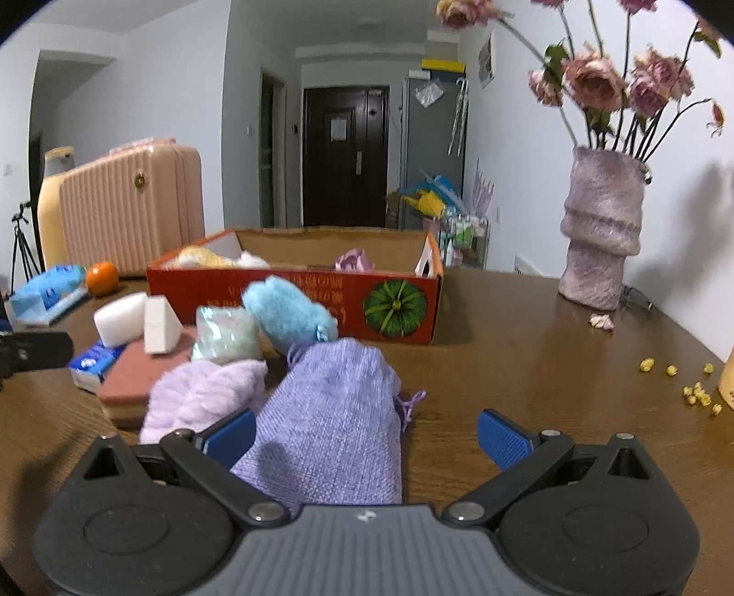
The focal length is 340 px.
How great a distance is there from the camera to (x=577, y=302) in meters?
0.459

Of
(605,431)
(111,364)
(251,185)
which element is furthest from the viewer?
(251,185)

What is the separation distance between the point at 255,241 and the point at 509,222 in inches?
53.96

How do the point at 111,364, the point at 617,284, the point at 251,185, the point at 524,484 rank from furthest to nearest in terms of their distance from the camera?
the point at 251,185, the point at 617,284, the point at 111,364, the point at 524,484

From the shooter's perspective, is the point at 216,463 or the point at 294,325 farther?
the point at 294,325

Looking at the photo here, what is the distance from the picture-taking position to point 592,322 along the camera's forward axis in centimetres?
39.2

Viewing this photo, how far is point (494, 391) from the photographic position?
0.265 metres

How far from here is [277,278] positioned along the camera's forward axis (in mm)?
254

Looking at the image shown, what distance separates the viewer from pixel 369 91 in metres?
3.831

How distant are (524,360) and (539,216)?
1087 millimetres

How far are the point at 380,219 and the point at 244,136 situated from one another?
243.1 centimetres

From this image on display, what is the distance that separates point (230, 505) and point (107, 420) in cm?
24.0

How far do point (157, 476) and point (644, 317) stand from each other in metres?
0.616

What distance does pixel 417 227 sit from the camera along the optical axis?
2890mm

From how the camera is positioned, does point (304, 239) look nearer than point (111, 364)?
No

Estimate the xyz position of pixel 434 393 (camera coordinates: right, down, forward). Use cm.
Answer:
(5.2, 4.9, 26.5)

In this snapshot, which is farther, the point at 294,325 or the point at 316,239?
the point at 316,239

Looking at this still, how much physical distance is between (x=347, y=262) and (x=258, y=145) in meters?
3.371

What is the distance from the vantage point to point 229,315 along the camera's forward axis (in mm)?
250

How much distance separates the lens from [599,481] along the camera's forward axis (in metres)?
0.057

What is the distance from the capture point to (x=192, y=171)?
0.518 m

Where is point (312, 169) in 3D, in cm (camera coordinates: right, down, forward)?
(-79.2, -228.1, 441.6)

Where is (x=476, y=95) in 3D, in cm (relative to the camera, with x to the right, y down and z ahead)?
(81.8, -177.5, 202.6)
